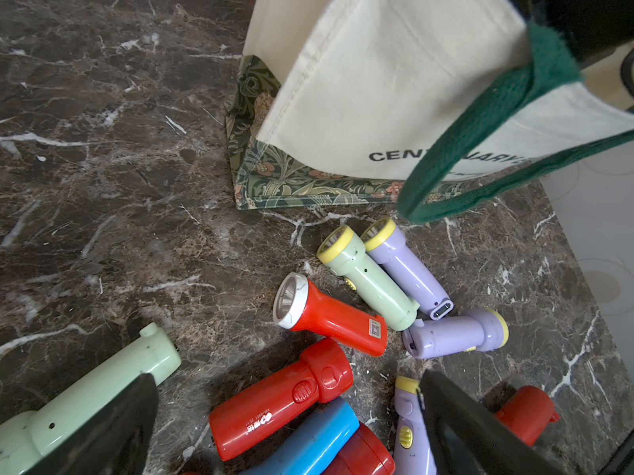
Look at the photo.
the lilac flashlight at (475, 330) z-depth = 30.1 cm
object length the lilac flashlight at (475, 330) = 12.3 cm
